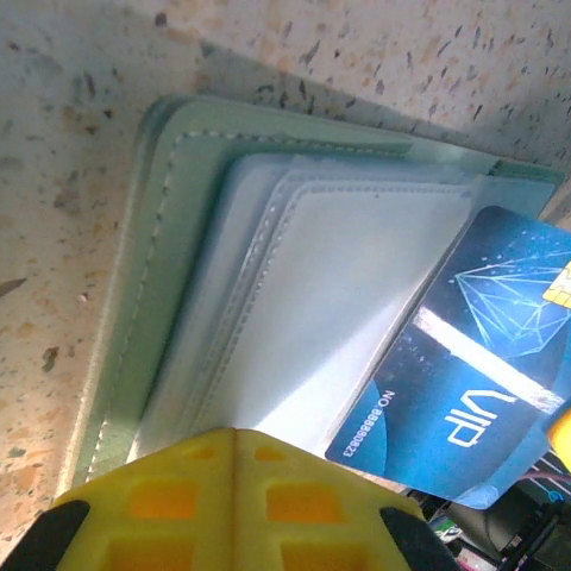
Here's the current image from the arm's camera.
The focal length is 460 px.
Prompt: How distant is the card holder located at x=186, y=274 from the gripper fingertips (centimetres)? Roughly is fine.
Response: 4 centimetres

